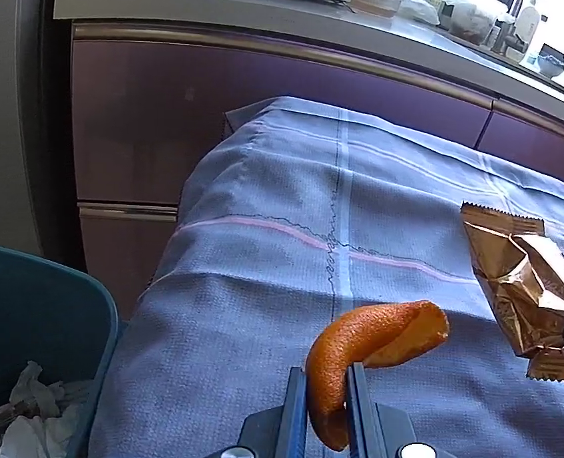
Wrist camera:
Where along the depth axis is the spot at <62, 342>, counting from the camera? Roughly 11 inches.
Where along the depth axis is the spot at <507, 393>, counting from the camera? Roughly 7 inches.
Where along the depth axis is the spot at <376, 40>, counting from the camera? Roughly 23 inches.
Where along the depth axis is the spot at <460, 421>, counting from the camera? Roughly 6 inches.
Where along the depth axis is the spot at <94, 289>, counting from the camera? Roughly 10 inches.
Where along the depth axis is the spot at <29, 327>, counting from the camera? Roughly 11 inches.
Find the distance between the spot at <106, 39> and the camera. Roughly 21 inches.
What's the distance between the spot at <376, 40> and the spot at <106, 39>? Roughly 16 inches.
